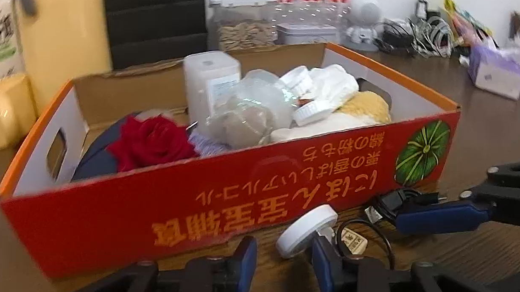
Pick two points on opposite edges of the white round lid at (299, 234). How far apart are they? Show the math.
Physical span ≈ 3.9 cm
Endpoints: (279, 252), (332, 208)
Span in the image = √((332 − 279)² + (252 − 208)²) = 69 px
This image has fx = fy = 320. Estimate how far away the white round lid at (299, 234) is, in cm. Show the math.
Distance from the camera = focal length × physical span ÷ span in the image = 320 × 3.9 ÷ 69 = 18.1 cm
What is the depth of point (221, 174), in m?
0.168
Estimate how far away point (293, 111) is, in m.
0.236
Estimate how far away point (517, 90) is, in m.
0.480
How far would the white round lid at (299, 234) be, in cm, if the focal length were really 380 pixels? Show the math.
Distance from the camera = focal length × physical span ÷ span in the image = 380 × 3.9 ÷ 69 = 21.5 cm
